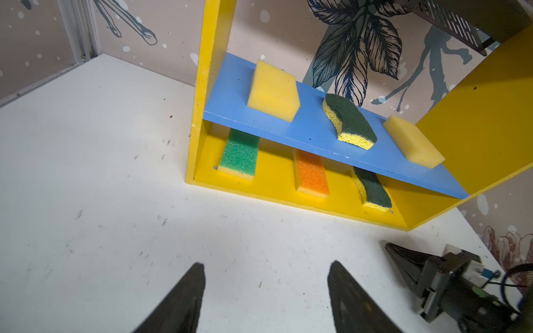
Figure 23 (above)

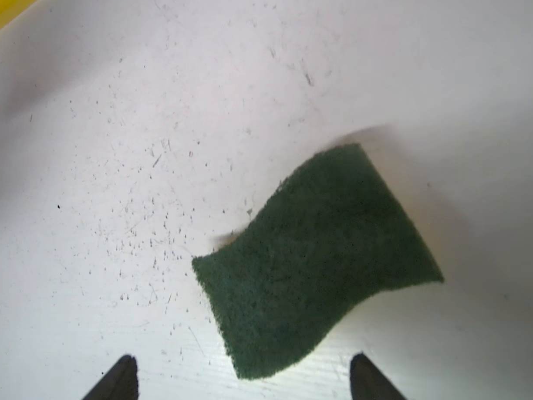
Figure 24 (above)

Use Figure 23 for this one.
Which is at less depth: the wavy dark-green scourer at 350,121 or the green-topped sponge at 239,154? The wavy dark-green scourer
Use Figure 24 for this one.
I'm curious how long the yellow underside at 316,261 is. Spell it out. Eleven centimetres
